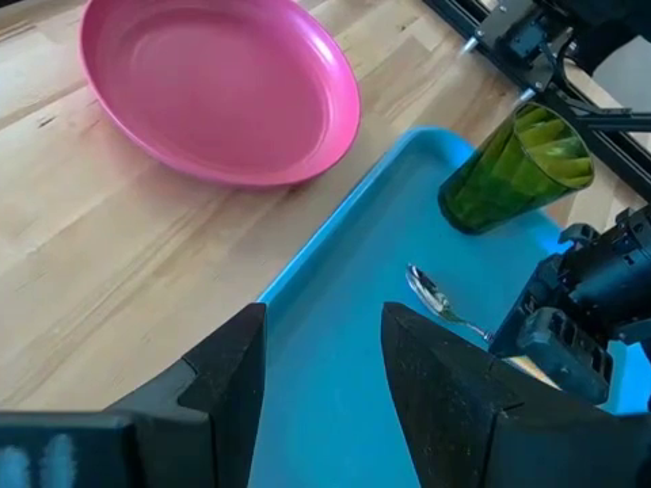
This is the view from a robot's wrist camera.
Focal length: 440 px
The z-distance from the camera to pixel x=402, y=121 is 50.7 centimetres.
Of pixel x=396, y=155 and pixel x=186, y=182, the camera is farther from pixel x=396, y=155.
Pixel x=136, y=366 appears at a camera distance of 27.6 centimetres.
